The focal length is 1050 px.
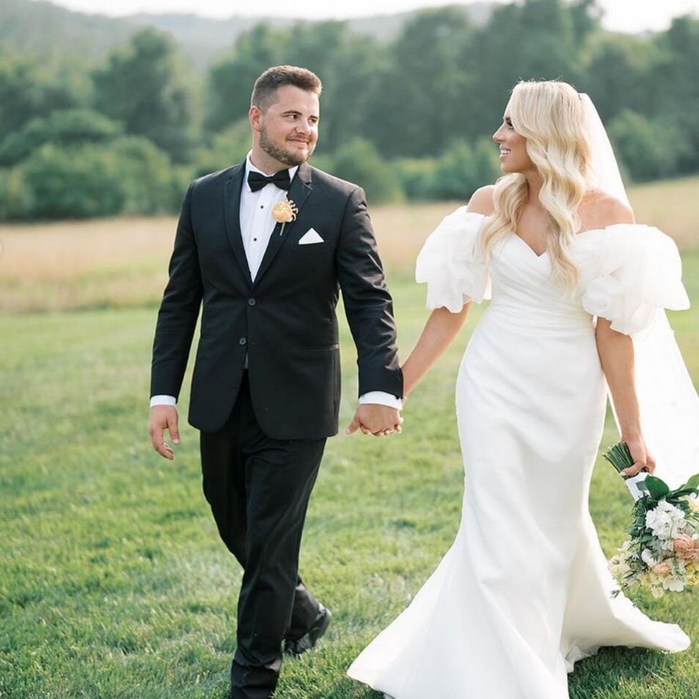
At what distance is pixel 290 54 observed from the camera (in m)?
52.1

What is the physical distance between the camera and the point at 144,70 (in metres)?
50.4

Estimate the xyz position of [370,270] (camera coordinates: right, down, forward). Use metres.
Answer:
(0.08, -0.31, 4.14)

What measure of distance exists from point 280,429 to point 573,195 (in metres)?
1.43

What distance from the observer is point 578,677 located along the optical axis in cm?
435

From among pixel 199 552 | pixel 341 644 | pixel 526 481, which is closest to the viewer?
pixel 526 481

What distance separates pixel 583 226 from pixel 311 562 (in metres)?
2.82

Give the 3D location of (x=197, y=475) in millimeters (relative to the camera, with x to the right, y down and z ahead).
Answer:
(-1160, 964, 8030)

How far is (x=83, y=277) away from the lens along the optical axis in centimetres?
2159

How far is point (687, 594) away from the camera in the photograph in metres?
5.25

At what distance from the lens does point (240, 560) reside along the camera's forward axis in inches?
174

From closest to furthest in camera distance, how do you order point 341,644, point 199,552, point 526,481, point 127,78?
point 526,481 → point 341,644 → point 199,552 → point 127,78

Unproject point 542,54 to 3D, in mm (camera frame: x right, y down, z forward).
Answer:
(9666, -14767, 52599)

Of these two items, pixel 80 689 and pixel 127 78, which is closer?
pixel 80 689

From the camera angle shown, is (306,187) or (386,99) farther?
(386,99)

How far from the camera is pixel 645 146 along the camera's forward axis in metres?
45.0

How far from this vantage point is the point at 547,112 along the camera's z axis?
12.9 feet

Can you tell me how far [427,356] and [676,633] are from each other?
5.64ft

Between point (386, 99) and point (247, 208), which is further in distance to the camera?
point (386, 99)

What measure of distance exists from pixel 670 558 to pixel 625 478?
0.41 meters

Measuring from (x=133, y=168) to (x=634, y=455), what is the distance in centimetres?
3903

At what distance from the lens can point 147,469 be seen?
828cm

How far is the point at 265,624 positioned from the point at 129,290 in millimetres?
16989
